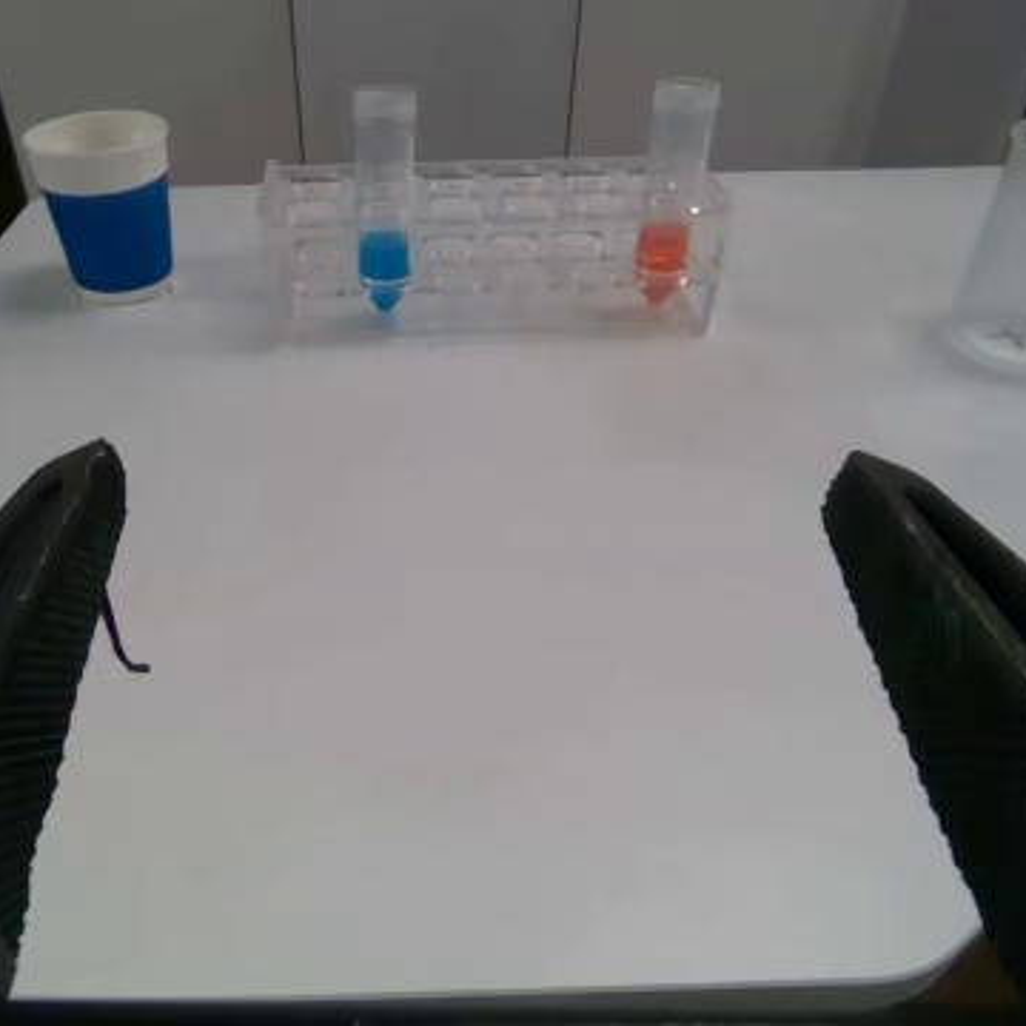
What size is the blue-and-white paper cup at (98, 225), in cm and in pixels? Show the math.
Real span ≈ 10.7 cm
Endpoints: (94, 112), (102, 300)
Span in pixels = √((102 - 94)² + (300 - 112)²) = 188 px
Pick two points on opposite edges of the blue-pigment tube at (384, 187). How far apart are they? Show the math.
Real span ≈ 10.9 cm
Endpoints: (384, 86), (384, 309)
Span in pixels = 309 - 86 = 223 px
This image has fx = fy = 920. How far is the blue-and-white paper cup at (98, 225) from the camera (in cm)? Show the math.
Depth = focal length × real span / span in pixels = 920 × 10.7 / 188 = 52.4 cm
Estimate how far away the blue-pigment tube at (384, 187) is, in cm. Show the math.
Depth = focal length × real span / span in pixels = 920 × 10.9 / 223 = 45.0 cm
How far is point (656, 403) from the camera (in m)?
0.443
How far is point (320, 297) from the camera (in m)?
0.494
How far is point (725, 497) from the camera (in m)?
0.388
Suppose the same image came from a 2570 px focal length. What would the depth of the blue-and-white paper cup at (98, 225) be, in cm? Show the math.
Depth = focal length × real span / span in pixels = 2570 × 10.7 / 188 = 146.3 cm
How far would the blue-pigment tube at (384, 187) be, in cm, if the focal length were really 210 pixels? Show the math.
Depth = focal length × real span / span in pixels = 210 × 10.9 / 223 = 10.3 cm
